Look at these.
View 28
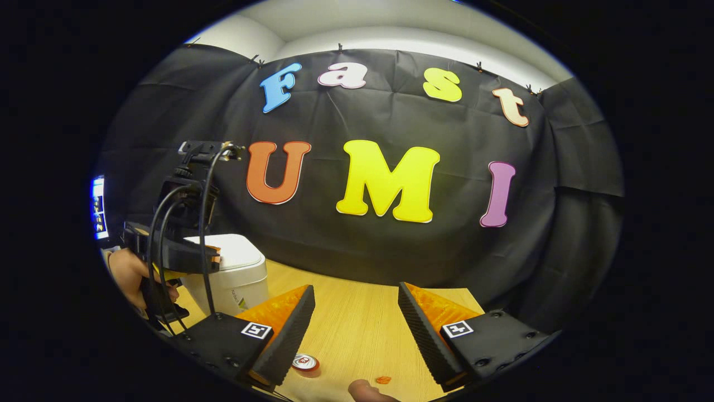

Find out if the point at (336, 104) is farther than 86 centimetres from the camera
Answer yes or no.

No.

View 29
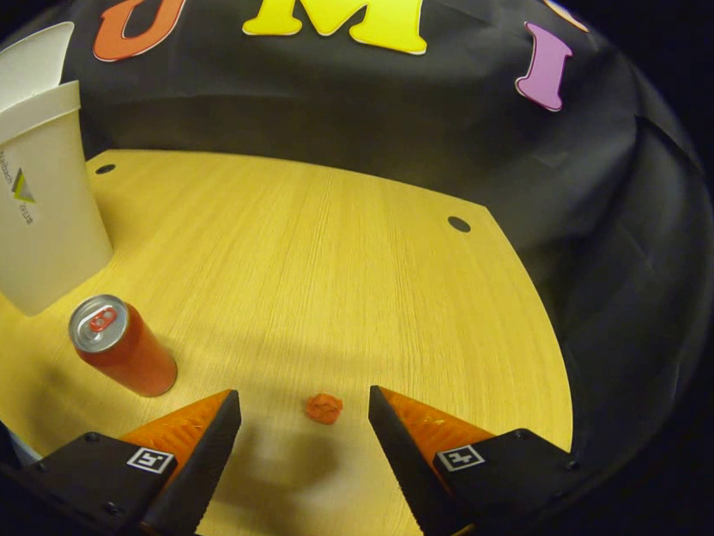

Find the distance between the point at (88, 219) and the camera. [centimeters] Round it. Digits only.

21

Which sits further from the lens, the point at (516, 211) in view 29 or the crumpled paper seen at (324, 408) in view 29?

point at (516, 211) in view 29

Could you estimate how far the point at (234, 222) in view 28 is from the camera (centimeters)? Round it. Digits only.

73

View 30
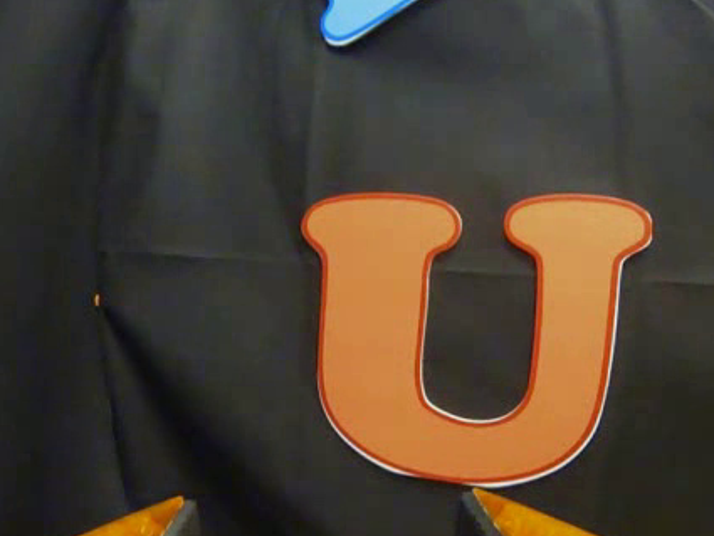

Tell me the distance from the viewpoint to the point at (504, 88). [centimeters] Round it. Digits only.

45

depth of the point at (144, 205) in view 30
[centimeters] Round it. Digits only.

56

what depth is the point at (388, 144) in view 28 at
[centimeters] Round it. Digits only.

64

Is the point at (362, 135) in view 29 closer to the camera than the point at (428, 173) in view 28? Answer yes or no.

Yes.

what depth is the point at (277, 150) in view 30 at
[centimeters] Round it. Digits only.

53

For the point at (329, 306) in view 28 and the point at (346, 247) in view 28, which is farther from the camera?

point at (346, 247) in view 28

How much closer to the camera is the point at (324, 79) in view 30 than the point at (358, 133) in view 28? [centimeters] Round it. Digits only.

14

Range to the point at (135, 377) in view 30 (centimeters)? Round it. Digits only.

58

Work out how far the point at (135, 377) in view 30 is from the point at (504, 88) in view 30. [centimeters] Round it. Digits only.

53

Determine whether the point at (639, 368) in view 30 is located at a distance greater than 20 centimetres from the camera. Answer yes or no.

Yes.

